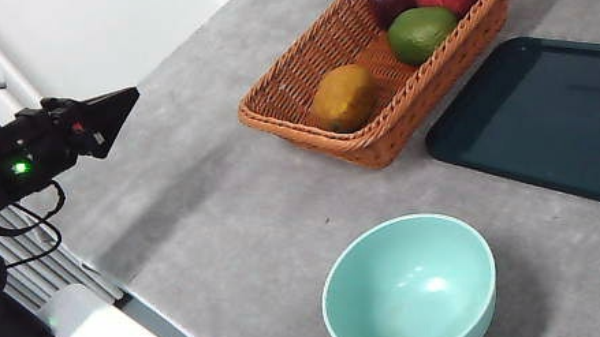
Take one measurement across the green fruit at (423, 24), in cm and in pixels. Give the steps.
True size ≈ 6.0 cm
Opposite edges: (397, 55), (438, 7)
Size in the image = √((438 − 397)² + (55 − 7)²) = 63 px
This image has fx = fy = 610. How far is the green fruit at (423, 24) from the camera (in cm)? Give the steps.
Depth = focal length × true size / size in the image = 610 × 6.0 / 63 = 58.1 cm
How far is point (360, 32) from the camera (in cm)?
69.8
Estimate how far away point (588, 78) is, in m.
0.536
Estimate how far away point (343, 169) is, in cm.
59.7
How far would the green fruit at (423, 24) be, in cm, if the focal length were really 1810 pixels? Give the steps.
Depth = focal length × true size / size in the image = 1810 × 6.0 / 63 = 172.4 cm
